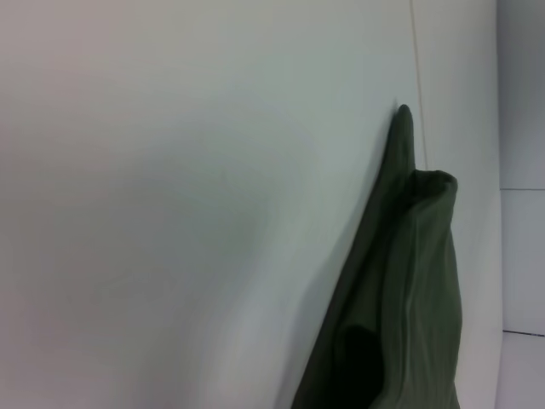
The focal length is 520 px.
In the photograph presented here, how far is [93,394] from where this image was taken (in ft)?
0.36

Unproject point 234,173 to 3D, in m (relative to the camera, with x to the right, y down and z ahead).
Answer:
(-0.010, -0.011, 0.158)

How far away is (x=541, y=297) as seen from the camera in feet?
3.65

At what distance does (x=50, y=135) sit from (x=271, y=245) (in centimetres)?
9.6

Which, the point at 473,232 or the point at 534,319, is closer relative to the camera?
the point at 473,232

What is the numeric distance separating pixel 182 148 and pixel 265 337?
0.08m

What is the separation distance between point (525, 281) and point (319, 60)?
105.7 cm

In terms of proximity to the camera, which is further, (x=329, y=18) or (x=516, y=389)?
(x=516, y=389)

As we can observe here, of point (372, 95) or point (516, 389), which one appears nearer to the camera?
point (372, 95)

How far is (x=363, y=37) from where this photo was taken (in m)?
0.26

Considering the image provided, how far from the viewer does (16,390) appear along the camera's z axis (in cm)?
9.5

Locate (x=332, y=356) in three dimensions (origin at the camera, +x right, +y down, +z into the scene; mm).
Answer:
(29, 65, 229)

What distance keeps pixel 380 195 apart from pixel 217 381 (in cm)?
16.6

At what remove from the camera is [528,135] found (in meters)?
0.93

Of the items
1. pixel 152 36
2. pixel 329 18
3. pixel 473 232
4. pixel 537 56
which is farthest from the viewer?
pixel 537 56

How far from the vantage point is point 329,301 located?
0.764 feet

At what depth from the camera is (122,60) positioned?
11.5cm

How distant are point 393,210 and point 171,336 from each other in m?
0.20

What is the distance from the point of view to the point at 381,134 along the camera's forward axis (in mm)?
300

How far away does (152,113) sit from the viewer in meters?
0.12

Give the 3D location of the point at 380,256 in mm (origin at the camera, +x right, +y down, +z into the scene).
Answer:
(57, 24, 263)

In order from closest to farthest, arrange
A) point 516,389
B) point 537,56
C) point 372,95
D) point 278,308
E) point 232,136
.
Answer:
point 232,136
point 278,308
point 372,95
point 537,56
point 516,389

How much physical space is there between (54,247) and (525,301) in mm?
1211
